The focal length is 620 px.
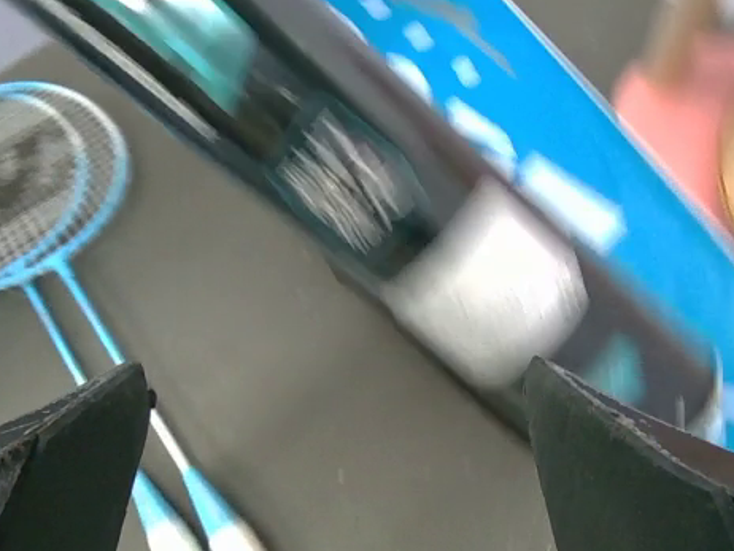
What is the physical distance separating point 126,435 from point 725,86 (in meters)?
0.505

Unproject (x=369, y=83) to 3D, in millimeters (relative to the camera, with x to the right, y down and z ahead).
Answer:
(1, -55, 180)

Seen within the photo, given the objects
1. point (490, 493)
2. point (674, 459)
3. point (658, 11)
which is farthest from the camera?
point (658, 11)

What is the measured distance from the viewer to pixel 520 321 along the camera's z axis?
19.3cm

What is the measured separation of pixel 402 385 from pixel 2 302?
32.3 centimetres

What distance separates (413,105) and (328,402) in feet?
0.877

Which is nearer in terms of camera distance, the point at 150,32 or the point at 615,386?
the point at 150,32

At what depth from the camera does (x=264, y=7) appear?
0.555 ft

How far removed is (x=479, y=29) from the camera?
54.8 centimetres

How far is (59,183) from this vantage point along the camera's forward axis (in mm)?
530

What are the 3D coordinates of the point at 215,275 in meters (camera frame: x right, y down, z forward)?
(-0.116, 0.000, 0.475)

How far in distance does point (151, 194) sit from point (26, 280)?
4.72 inches

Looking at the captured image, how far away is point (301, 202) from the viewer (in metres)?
0.186

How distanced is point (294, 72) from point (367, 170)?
34 millimetres

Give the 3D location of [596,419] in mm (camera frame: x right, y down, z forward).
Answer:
(41, 26, 110)

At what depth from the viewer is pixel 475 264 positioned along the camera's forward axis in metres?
0.190

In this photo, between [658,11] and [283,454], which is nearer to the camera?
[283,454]

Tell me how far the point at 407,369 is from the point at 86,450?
1.054 feet

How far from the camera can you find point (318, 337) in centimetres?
43.9

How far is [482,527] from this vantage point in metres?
0.364

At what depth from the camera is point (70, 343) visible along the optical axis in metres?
0.453

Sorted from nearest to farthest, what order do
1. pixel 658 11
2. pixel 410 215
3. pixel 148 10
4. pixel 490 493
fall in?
1. pixel 148 10
2. pixel 410 215
3. pixel 490 493
4. pixel 658 11

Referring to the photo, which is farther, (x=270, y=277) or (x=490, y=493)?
(x=270, y=277)
